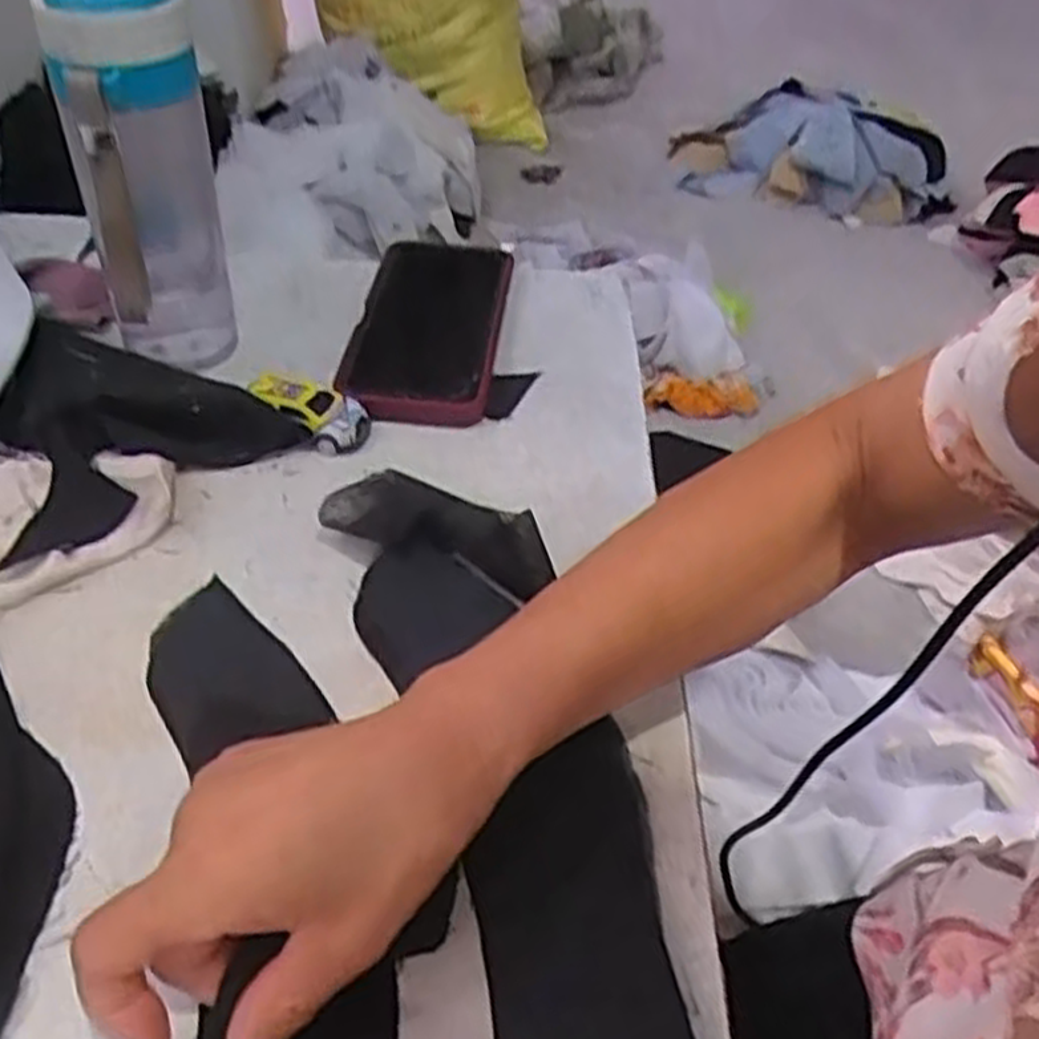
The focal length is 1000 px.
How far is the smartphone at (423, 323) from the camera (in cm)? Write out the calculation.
Opposite edges: (440, 243), (404, 423)
Actual span across the line of sight ~ 10.4 cm
Apparent span = sqrt((440 - 404)**2 + (423 - 243)**2) = 184 px
Distance from the camera = focal length * actual span / apparent span = 1000 * 10.4 / 184 = 56.5 cm
